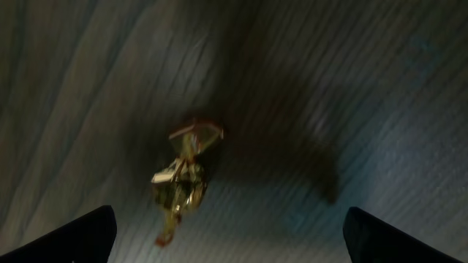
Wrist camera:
Under 11 millimeters from my fingertips to the gold-wrapped candy? (yes/no) Answer: No.
